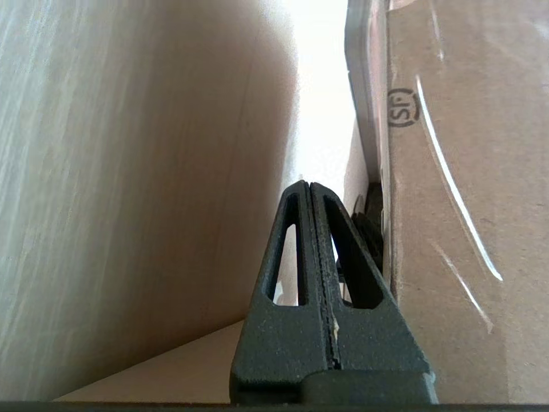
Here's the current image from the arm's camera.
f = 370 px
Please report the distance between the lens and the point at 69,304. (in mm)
178

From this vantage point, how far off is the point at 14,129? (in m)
0.152

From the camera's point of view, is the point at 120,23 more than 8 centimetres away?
Yes.

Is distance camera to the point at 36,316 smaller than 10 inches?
Yes.

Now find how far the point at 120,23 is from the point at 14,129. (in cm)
7.9

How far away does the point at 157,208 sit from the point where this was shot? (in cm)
23.2

